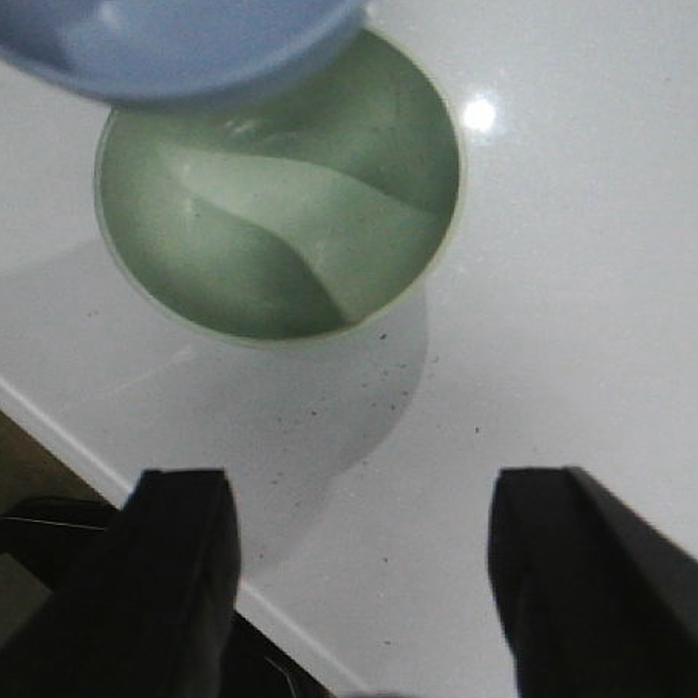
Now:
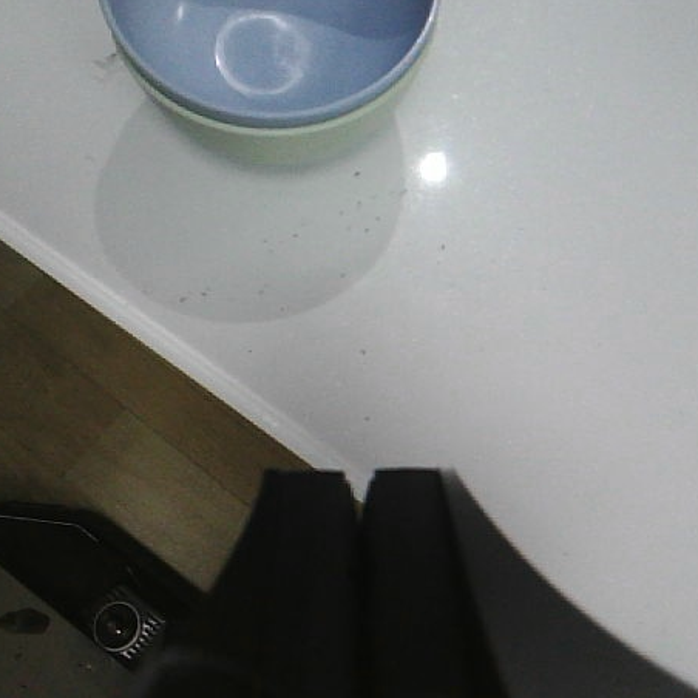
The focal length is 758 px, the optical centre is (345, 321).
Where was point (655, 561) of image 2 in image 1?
out of view
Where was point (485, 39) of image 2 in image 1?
[534, 168]
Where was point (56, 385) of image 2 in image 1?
hidden
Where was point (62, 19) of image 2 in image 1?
[63, 143]
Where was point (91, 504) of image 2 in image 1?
hidden
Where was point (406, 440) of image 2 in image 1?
[430, 668]
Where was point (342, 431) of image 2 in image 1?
[359, 654]
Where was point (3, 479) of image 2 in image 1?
[42, 475]
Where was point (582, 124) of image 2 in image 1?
[643, 277]
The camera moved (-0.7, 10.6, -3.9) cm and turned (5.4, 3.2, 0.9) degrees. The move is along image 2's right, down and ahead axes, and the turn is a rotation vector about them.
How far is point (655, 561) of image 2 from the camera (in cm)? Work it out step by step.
Same point in image 1: out of view, so can't triangulate
Depth by eye ~ 29.6 cm
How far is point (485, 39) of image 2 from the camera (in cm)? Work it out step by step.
Same point in image 1: (534, 168)
Lens distortion: small
Without the rotation = (534, 168) rotated by (-5.4, -3.2, -0.9) degrees = (485, 240)
Shift in y = 240 - 39 = 201 px
Pixels from centre = 240 - 321 = -81 px
Depth = (focal length * move down - pixels from centre * move ahead) / shift = (758 * 10.6 - (-81) * (-3.9)) / 201 = (8034.8 - 315.9) / 201 = 7718.9 / 201 = 38.4 cm
